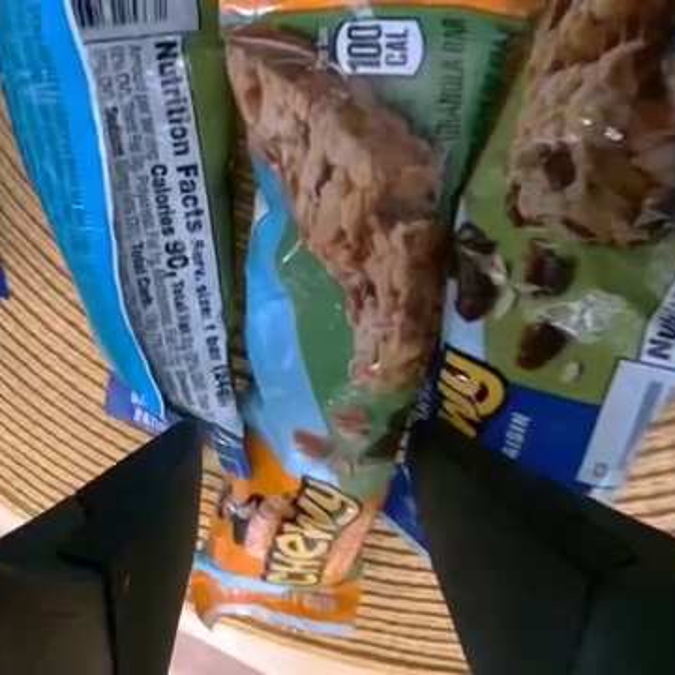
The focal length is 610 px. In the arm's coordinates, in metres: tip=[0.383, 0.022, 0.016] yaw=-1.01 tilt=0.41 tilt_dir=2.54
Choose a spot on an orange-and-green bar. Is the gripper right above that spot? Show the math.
Orange-and-green bar: pixel (336, 246)
Where the gripper would land: (312, 449)
Offset right in the image ≈ 0.003 m
Offset up in the image ≈ 0.039 m
Image right, in the arm's axes = (cos(yaw), sin(yaw)) = (cos(-1.01), sin(-1.01)) = (0.532, -0.847)
Image up, in the arm's axes = (-sin(yaw), cos(yaw)) = (0.847, 0.532)
Move = offset right × image right + offset up × image up = 0.003 × (0.532, -0.847) + 0.039 × (0.847, 0.532) = (0.035, 0.018) m
Goal = tip + move = (0.383, 0.022) + (0.035, 0.018) = (0.418, 0.040) m
Distance to move = √(0.035² + 0.018²) = 0.039 m
Lined up (within 0.02 m)? 0.039 ≥ 0.02, so no
